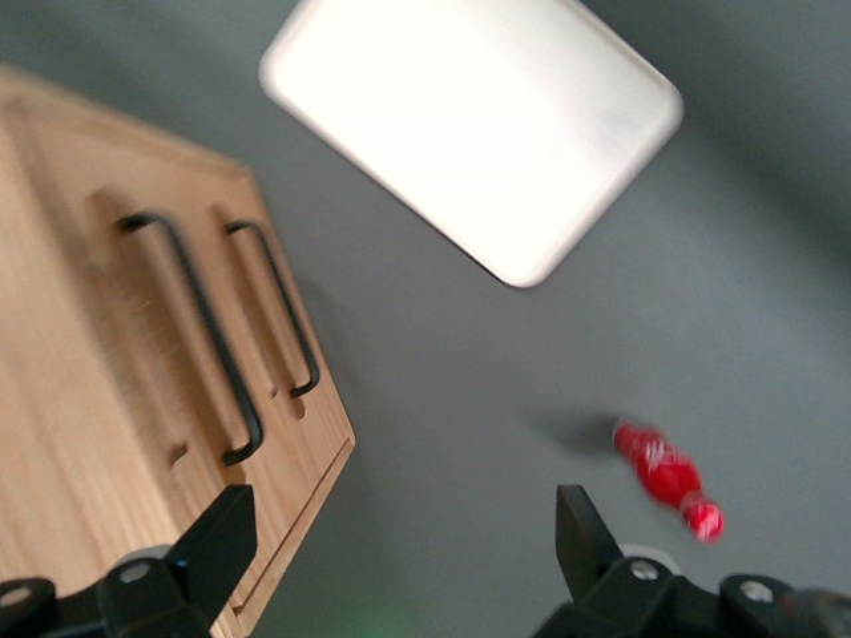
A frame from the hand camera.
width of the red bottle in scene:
2.0 inches
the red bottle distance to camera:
19.3 inches
